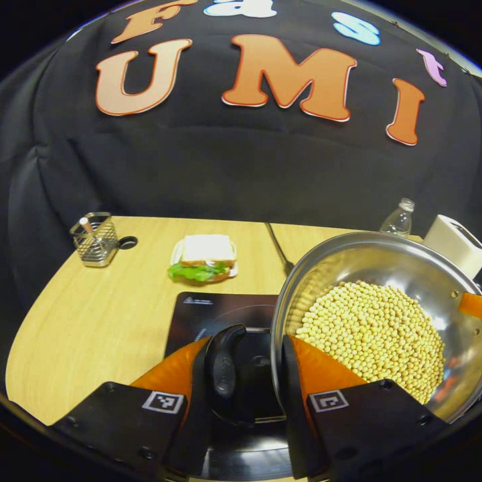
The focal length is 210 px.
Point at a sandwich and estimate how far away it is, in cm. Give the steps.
Position in the image: (209, 256)
Endpoints: (180, 258), (235, 258)
Size in the image = 235 - 180 = 55 px
Physical size ≈ 10.5 cm
Depth = focal length · physical size / size in the image = 210 · 10.5 / 55 = 40.1 cm
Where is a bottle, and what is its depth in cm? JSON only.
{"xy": [396, 225], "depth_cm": 32.5}
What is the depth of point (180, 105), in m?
0.430
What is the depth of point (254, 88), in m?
0.404
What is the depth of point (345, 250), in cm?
19.2
